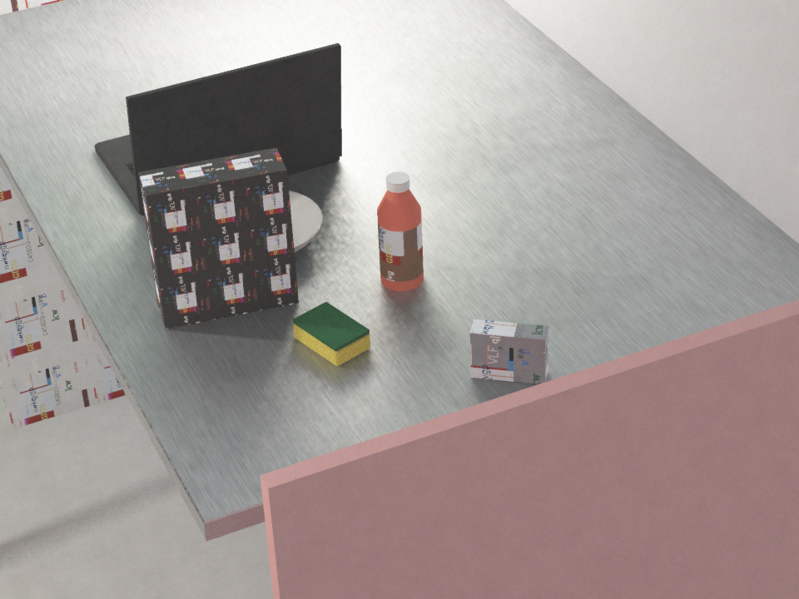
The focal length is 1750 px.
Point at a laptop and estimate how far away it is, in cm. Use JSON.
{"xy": [234, 119], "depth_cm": 240.9}
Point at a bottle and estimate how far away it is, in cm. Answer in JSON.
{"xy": [399, 235], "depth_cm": 222.2}
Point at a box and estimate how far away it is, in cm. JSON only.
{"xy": [508, 351], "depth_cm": 208.2}
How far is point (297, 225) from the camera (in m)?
2.393
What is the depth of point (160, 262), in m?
2.164
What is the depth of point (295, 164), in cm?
250.9
